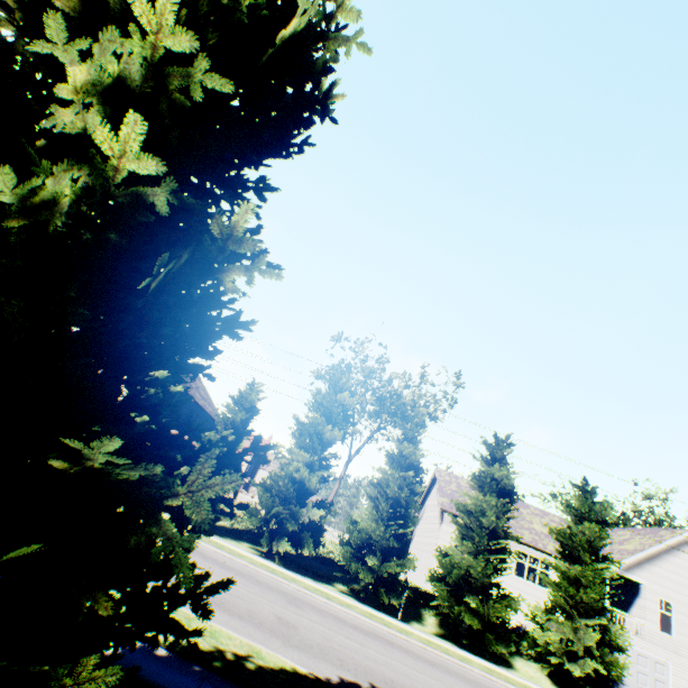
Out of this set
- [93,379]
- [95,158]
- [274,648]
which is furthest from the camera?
[274,648]

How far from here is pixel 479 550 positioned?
19313 millimetres

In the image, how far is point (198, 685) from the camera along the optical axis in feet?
16.4

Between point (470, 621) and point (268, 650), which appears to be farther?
point (470, 621)

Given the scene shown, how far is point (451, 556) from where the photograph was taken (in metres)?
19.6

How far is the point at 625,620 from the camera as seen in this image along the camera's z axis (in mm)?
22908

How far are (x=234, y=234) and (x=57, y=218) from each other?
114 cm

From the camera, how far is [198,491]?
7.30 ft

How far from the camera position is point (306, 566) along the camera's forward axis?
72.2 ft

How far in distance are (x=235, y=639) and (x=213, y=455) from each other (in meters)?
15.1

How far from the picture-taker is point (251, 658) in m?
6.55

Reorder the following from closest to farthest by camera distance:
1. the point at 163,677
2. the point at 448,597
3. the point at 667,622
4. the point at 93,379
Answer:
the point at 93,379 → the point at 163,677 → the point at 448,597 → the point at 667,622

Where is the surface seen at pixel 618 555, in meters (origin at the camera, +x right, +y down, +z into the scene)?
(19.38, 14.92, 24.84)

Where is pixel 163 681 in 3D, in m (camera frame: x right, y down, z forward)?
(-2.41, 4.53, 4.76)

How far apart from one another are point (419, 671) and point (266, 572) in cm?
725

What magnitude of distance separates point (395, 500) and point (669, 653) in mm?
20496

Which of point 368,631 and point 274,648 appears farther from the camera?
point 368,631

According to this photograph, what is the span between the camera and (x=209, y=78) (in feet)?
8.44

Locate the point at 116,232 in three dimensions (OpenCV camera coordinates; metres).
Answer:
(-1.65, -0.80, 2.64)

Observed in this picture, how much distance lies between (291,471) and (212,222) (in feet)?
64.7

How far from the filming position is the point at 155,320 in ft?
10.1

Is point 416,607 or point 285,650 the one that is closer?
point 285,650

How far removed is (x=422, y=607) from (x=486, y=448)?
10.3 metres
